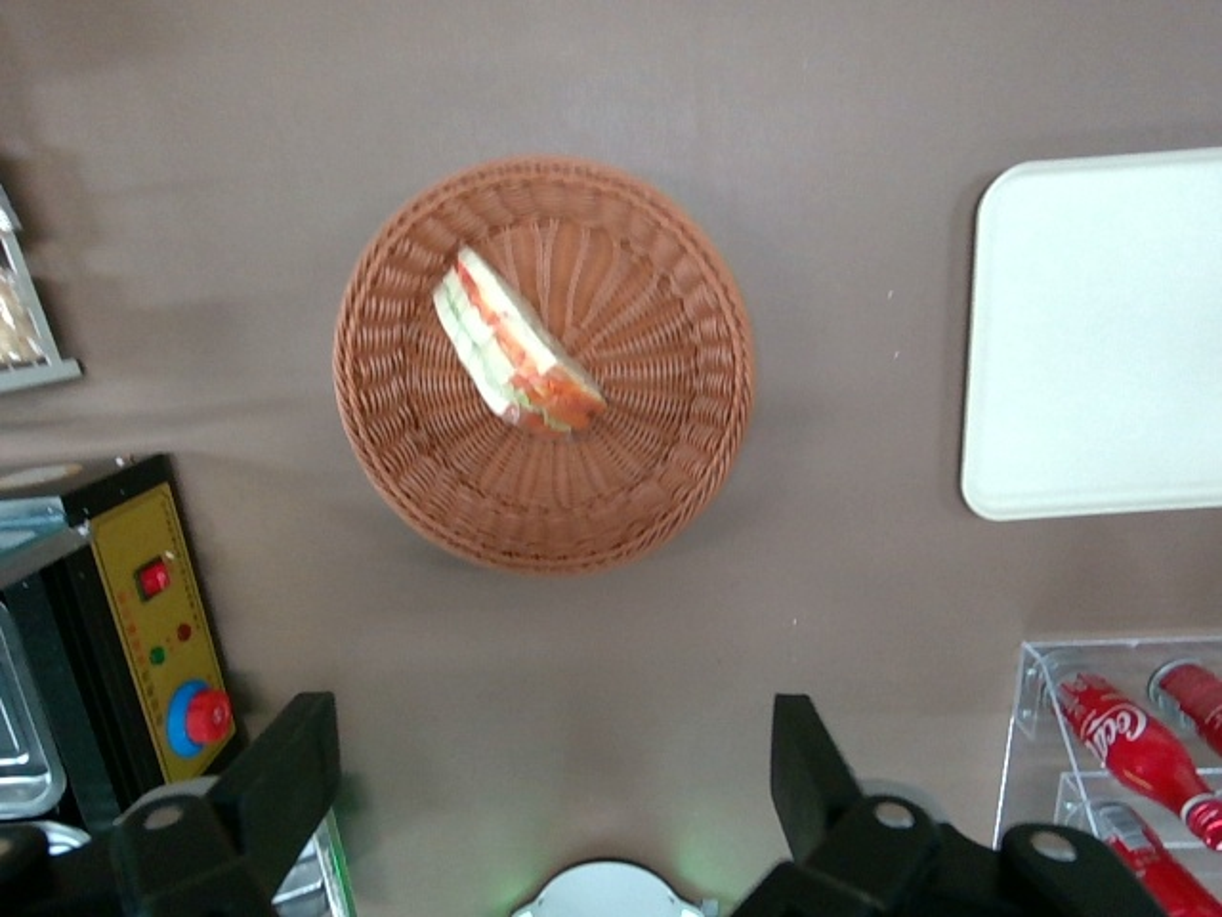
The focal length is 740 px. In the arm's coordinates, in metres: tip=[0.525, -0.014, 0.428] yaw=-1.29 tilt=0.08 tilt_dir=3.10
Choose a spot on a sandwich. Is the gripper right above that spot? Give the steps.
Sandwich: pixel (516, 356)
Going straight down, the gripper lands at: (610, 406)
Gap right in the image ~ -0.054 m
Gap up in the image ~ 0.048 m
Image right, in the arm's axes = (cos(yaw), sin(yaw)) = (cos(-1.29), sin(-1.29)) = (0.277, -0.961)
Image up, in the arm's axes = (-sin(yaw), cos(yaw)) = (0.961, 0.277)
Move = gap right * image right + gap up * image up = -0.054 * (0.277, -0.961) + 0.048 * (0.961, 0.277) = (0.031, 0.065) m
Goal = tip + move = (0.525, -0.014) + (0.031, 0.065) = (0.556, 0.051) m
Distance to move = sqrt(0.031**2 + 0.065**2) = 0.072 m
Lined up (within 0.02 m)? 0.072 >= 0.02, so no
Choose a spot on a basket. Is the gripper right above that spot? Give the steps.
Basket: pixel (382, 438)
Going straight down, the gripper lands at: (610, 406)
Gap right in the image ~ -0.167 m
Gap up in the image ~ -0.019 m
Image right, in the arm's axes = (cos(yaw), sin(yaw)) = (cos(-1.29), sin(-1.29)) = (0.277, -0.961)
Image up, in the arm's axes = (-sin(yaw), cos(yaw)) = (0.961, 0.277)
Move = gap right * image right + gap up * image up = -0.167 * (0.277, -0.961) + (-0.019) * (0.961, 0.277) = (-0.065, 0.155) m
Goal = tip + move = (0.525, -0.014) + (-0.065, 0.155) = (0.460, 0.141) m
Distance to move = sqrt((-0.065)**2 + 0.155**2) = 0.168 m
Lined up (within 0.02 m)? 0.168 >= 0.02, so no
